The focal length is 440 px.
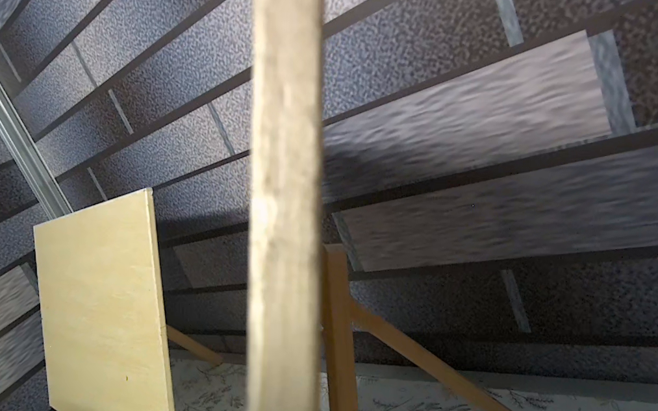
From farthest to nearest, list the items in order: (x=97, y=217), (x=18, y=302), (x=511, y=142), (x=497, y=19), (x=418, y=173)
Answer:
(x=18, y=302)
(x=97, y=217)
(x=418, y=173)
(x=511, y=142)
(x=497, y=19)

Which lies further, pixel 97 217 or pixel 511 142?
pixel 97 217

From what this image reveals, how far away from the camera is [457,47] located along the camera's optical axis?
405 mm

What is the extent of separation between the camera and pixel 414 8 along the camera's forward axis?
40.7cm

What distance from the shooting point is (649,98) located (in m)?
0.361

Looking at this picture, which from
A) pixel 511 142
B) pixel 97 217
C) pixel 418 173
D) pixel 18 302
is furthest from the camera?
pixel 18 302

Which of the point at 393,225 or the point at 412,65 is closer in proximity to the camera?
the point at 412,65

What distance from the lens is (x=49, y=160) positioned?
2.603 ft

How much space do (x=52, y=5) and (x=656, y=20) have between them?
2.325ft

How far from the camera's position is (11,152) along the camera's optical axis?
31.22 inches

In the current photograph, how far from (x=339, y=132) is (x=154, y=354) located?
303 mm

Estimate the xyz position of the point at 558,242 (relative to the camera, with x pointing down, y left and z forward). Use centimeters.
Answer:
(3.1, -20.8, 43.6)

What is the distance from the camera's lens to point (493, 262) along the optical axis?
0.471 m

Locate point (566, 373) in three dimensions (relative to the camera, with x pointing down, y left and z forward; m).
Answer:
(0.159, -0.237, 0.481)

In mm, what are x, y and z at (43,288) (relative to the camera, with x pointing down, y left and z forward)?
(134, 497, 702)

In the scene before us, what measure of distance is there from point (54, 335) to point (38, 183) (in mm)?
311

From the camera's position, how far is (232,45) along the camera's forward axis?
492 millimetres

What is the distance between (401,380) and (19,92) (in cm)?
78.9

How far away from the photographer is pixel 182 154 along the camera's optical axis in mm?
611

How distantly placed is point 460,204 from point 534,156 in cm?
7.9

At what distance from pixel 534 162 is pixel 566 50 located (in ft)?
0.302

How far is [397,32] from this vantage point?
422mm
